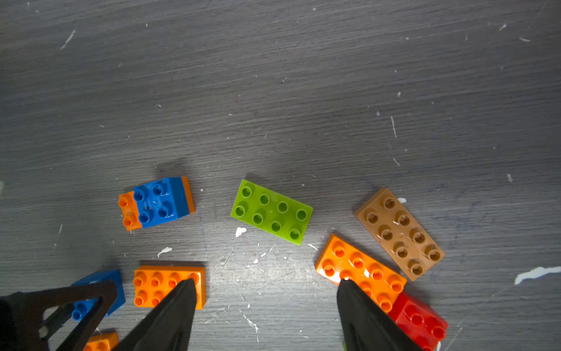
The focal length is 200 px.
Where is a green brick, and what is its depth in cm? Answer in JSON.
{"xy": [271, 211], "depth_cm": 16.1}
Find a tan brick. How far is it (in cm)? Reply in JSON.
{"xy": [400, 234], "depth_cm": 15.0}
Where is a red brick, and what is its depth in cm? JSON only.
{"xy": [419, 319], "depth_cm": 14.0}
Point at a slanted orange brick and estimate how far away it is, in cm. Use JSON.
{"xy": [360, 270], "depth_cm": 15.4}
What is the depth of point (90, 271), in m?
0.19
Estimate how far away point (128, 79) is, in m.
0.18
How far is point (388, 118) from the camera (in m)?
0.16
